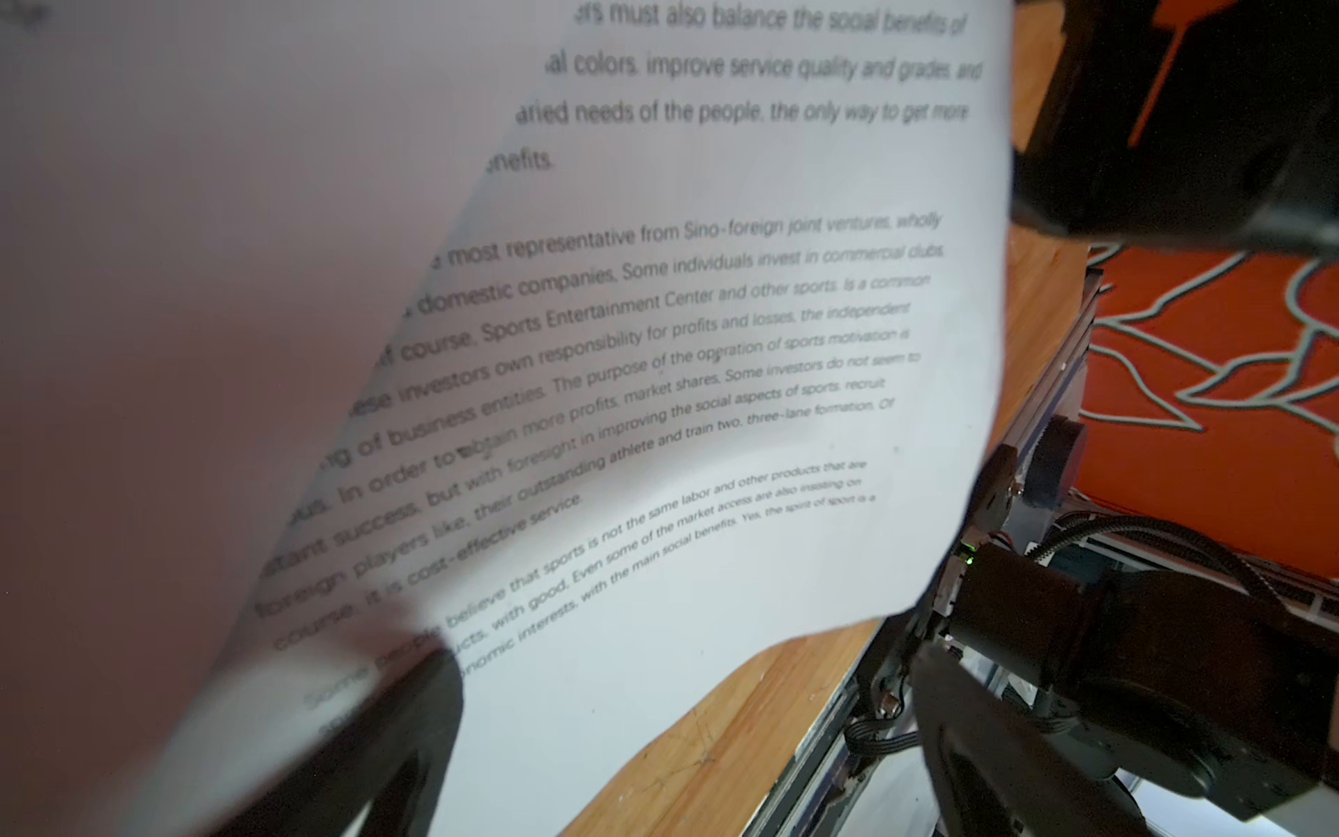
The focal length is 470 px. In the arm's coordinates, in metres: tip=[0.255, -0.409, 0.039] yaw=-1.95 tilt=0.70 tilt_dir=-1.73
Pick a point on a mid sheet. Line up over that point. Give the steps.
Mid sheet: pixel (648, 466)
Going straight down, the gripper lands at: (600, 599)
Gap right in the picture ≈ 0.014 m
Gap up in the picture ≈ 0.029 m
Picture right, in the arm's axes = (cos(yaw), sin(yaw)) = (cos(-1.95), sin(-1.95)) = (-0.370, -0.929)
Picture up, in the arm's axes = (-sin(yaw), cos(yaw)) = (0.929, -0.370)
Move = gap right × picture right + gap up × picture up = 0.014 × (-0.370, -0.929) + 0.029 × (0.929, -0.370) = (0.022, -0.024) m
Goal = tip + move = (0.255, -0.409) + (0.022, -0.024) = (0.277, -0.433) m
Distance to move = √(0.022² + (-0.024)²) = 0.033 m
Lined up before moving (within 0.02 m)? 0.033 ≥ 0.02, so no
